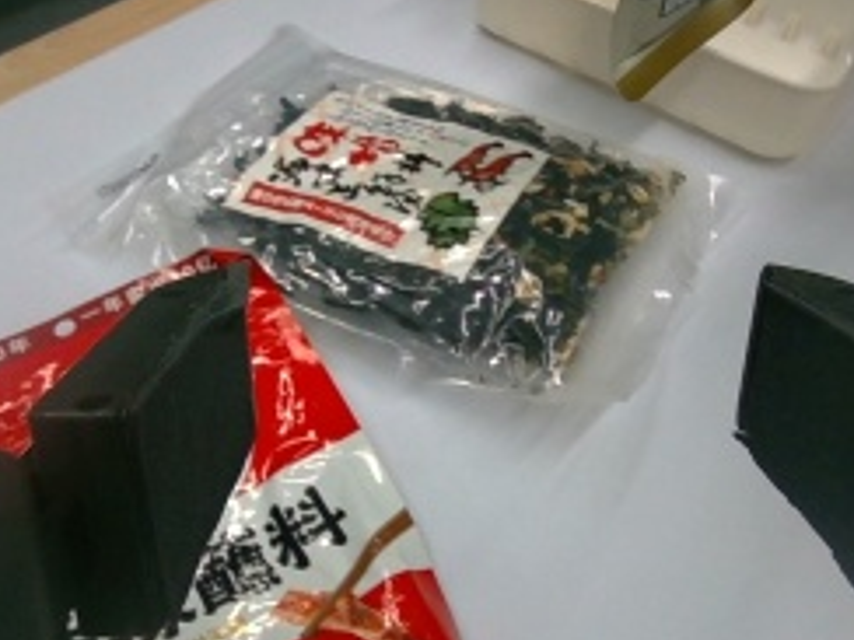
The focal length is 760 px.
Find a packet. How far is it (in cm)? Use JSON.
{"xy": [442, 222], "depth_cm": 32.2}
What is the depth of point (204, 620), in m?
0.236
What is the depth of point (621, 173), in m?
0.363
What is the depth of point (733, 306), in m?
0.341
